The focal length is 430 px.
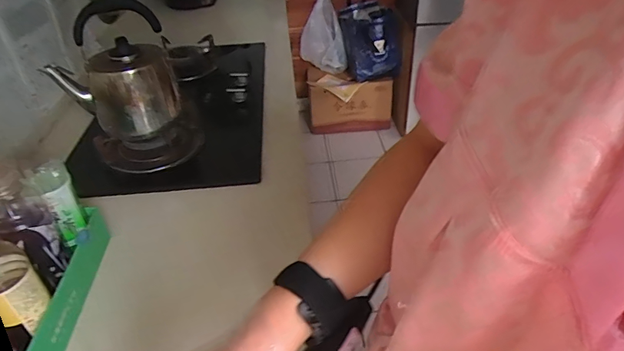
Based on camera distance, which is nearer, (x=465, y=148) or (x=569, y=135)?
(x=569, y=135)

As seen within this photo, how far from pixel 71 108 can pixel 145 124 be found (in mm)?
368

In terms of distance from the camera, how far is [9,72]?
0.92 m

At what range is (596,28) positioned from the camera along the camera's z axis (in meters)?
0.17

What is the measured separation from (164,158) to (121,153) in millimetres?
86

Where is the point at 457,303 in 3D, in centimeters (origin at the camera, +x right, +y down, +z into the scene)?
(6.9, 6.0, 20.4)

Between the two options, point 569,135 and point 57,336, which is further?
point 57,336

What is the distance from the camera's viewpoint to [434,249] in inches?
9.40

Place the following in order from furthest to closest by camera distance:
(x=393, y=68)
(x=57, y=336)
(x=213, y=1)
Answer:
(x=393, y=68)
(x=213, y=1)
(x=57, y=336)

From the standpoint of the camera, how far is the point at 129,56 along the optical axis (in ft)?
2.60

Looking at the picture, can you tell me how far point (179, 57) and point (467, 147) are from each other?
1115 mm

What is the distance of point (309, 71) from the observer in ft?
7.49

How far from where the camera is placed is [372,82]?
7.340 feet

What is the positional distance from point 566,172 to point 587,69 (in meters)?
0.04

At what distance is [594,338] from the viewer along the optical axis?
15.2cm

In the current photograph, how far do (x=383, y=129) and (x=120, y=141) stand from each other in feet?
5.70

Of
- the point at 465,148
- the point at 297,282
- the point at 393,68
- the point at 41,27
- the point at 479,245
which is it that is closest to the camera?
the point at 479,245

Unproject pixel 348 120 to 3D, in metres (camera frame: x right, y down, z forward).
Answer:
(0.198, -0.298, 2.349)

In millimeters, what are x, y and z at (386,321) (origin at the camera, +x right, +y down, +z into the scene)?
(62, 121, 360)

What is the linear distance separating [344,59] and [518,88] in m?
2.15

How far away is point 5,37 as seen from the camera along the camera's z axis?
0.87 metres

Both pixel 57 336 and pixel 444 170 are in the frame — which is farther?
pixel 57 336

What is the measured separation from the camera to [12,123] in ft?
2.90
